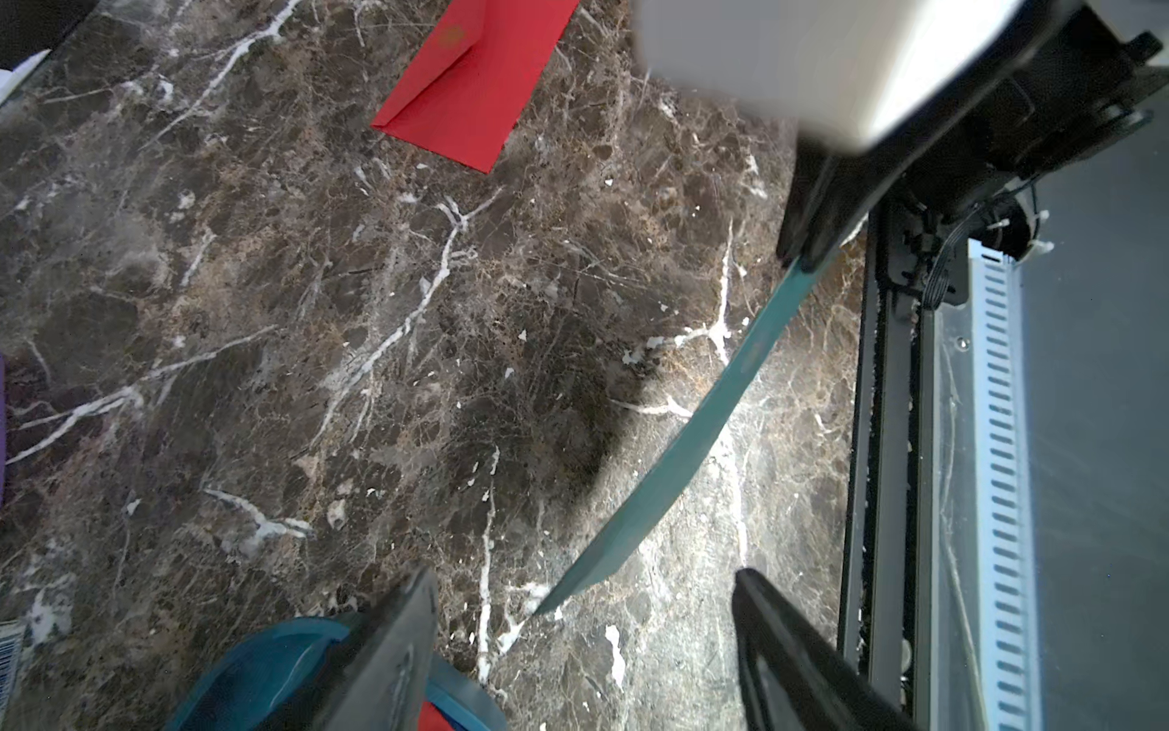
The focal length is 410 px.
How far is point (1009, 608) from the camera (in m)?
0.28
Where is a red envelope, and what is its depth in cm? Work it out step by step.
Location: (460, 95)
Opposite edges: (427, 38), (531, 93)
Span in pixels = √((531 − 427)² + (93 − 38)²) = 118 px
True span ≈ 11.0 cm
Depth = focal length × true span / span in pixels = 410 × 11.0 / 118 = 38.2 cm
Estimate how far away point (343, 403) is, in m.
0.28
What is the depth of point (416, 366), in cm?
29.4
